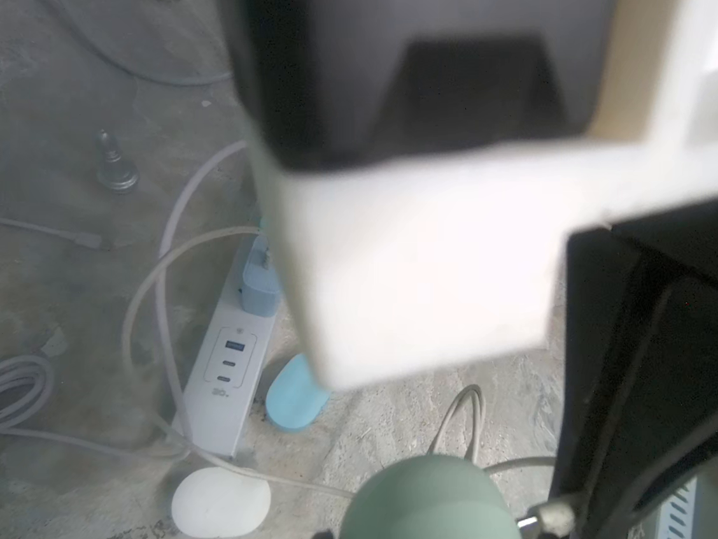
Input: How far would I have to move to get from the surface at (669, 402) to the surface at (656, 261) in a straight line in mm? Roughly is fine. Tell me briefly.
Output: About 26 mm apart.
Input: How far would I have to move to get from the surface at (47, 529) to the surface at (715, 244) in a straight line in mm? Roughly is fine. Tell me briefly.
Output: About 371 mm apart.
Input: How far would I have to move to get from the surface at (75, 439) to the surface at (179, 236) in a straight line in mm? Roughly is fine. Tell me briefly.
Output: About 160 mm apart.
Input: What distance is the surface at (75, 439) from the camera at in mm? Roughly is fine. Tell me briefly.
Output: I'd estimate 313 mm.
